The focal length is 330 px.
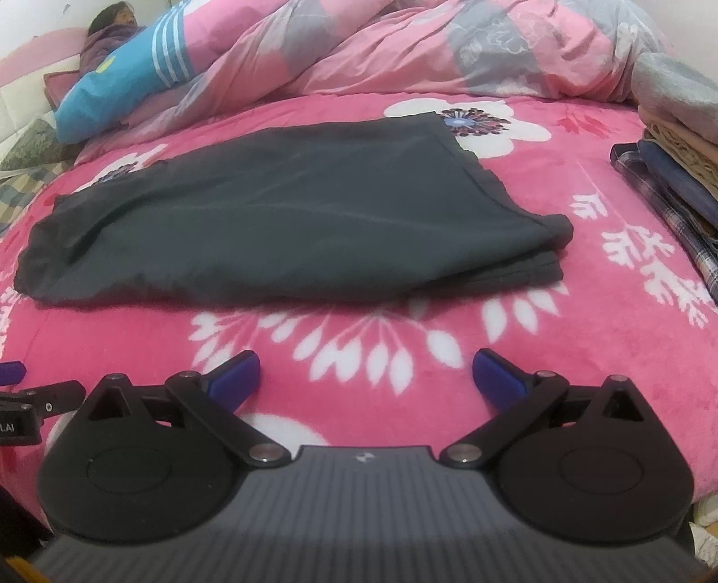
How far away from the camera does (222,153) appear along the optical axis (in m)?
0.343

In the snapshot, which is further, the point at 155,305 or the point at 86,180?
the point at 86,180

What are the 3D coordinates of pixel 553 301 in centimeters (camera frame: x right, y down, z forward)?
(9.9, 1.2, 15.9)

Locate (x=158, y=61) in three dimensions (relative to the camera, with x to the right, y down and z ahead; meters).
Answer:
(-0.415, -0.436, 0.466)

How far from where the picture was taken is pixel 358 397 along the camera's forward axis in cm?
13.6

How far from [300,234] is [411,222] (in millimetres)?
67

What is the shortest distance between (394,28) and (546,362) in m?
0.666

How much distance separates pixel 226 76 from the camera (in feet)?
1.675

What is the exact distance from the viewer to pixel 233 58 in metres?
0.493

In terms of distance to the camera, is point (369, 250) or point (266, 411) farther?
point (369, 250)

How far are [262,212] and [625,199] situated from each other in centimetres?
30.4

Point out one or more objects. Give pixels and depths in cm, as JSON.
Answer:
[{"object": "trousers", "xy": [278, 220], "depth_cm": 21.5}, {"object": "blue pillow", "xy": [126, 81], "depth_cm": 47.2}, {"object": "blanket", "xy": [441, 403], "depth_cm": 12.9}]

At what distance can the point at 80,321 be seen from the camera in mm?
190

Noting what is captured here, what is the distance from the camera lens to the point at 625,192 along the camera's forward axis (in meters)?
0.236

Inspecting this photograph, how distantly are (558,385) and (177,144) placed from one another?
64.0 centimetres

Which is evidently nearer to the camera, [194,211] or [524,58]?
[194,211]

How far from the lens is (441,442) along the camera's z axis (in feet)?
0.381

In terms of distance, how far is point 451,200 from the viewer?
8.81 inches
